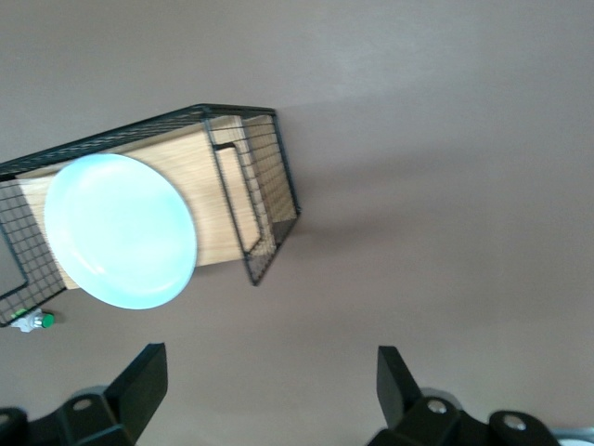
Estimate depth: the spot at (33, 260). 65.3 centimeters
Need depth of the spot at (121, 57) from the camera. 51.9 centimeters
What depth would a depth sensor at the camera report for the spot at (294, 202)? 53.9 centimeters
